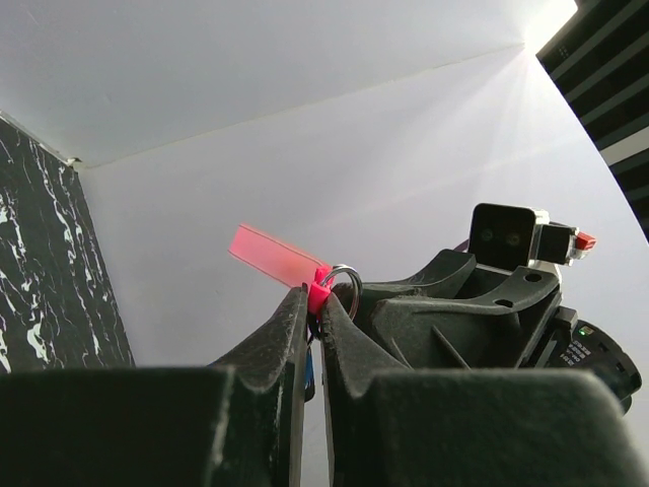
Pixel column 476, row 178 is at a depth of 78.7 centimetres.
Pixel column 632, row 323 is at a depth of 74.3 centimetres.
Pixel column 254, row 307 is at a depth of 71.1 centimetres.
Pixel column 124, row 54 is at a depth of 52.1 centimetres.
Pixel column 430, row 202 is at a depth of 77.2 centimetres.
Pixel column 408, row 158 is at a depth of 78.7 centimetres.
